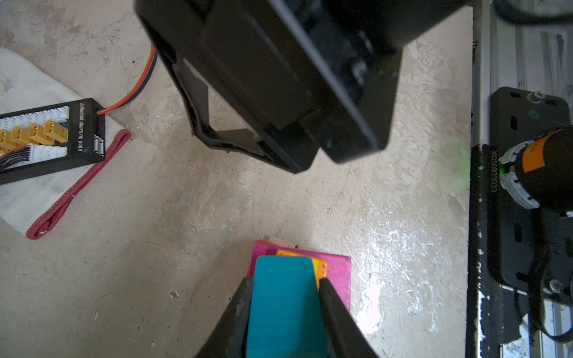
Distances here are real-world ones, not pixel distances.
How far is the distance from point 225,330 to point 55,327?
0.759 ft

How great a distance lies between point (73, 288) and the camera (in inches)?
7.34

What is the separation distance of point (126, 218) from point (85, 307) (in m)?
0.078

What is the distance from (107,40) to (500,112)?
0.502 m

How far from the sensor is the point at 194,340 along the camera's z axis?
17.2 cm

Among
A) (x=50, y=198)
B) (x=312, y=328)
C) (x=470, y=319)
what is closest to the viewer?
(x=312, y=328)

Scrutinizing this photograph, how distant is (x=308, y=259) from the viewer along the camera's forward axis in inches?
3.91

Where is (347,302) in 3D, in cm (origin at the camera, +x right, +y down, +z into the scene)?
(3.6, 6.7, 11.5)

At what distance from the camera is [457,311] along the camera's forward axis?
0.173 metres

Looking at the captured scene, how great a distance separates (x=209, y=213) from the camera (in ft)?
0.669

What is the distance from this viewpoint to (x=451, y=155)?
0.704 ft

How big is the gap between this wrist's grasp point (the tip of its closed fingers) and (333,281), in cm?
3.7

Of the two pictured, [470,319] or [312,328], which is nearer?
[312,328]

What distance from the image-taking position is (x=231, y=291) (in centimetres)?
18.2

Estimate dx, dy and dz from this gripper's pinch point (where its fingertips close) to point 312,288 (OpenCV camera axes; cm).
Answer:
(1.3, -0.5, -0.7)

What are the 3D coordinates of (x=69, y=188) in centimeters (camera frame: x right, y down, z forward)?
(-22.3, 1.1, 20.6)

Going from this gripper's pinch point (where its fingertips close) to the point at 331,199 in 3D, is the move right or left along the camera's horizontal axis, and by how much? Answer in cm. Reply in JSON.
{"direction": "right", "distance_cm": 4.8}

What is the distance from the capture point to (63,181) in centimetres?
20.8

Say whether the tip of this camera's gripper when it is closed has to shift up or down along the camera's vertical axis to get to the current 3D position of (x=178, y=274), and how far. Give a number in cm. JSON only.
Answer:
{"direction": "down", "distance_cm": 3.5}

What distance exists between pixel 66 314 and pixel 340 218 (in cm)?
26.5

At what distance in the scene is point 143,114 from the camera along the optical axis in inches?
9.51

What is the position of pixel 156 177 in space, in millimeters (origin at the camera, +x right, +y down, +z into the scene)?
(-140, 1, 217)

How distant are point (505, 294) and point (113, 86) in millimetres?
468

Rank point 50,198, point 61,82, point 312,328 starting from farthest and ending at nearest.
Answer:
1. point 61,82
2. point 50,198
3. point 312,328

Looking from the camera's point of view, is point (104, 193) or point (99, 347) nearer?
point (99, 347)

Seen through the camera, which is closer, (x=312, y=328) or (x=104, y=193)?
(x=312, y=328)

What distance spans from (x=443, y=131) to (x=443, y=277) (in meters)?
0.144
